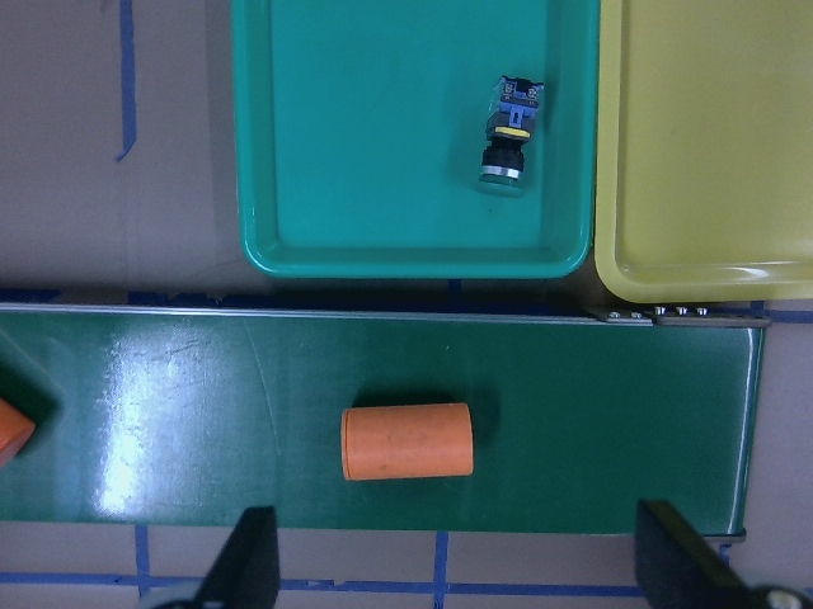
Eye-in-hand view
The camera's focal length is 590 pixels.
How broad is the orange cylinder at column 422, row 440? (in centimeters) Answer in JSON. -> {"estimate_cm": 4.5}
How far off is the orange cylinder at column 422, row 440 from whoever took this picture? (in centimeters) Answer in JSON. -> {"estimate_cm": 37.0}
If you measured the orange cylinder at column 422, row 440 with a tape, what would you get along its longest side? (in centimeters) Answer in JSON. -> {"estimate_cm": 8.1}
